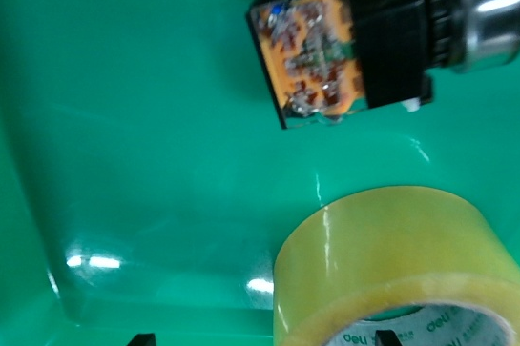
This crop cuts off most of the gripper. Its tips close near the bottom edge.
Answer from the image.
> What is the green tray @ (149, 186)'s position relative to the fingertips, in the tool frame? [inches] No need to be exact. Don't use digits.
Two inches left, then three inches up, then zero inches back.
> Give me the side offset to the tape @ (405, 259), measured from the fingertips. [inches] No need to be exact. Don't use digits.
Two inches right.
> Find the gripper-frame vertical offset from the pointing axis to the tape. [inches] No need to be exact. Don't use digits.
Two inches up.
